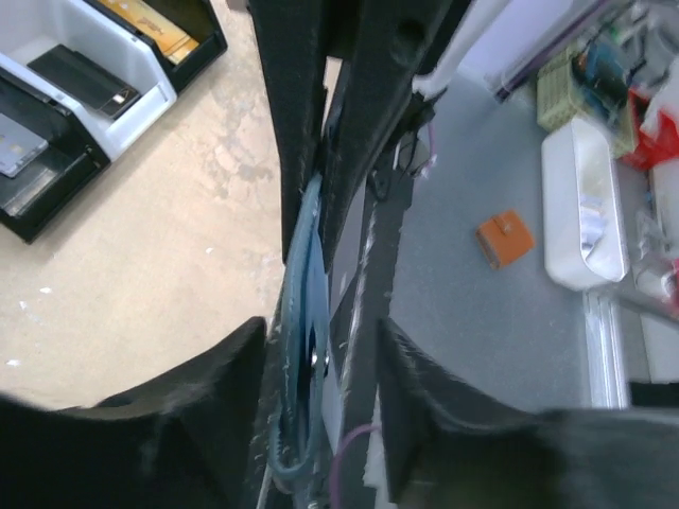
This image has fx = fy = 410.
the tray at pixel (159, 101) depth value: 19.2 inches
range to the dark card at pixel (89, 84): 19.1 inches
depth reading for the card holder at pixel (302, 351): 4.4 inches
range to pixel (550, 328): 26.8 inches
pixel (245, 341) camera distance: 4.5 inches
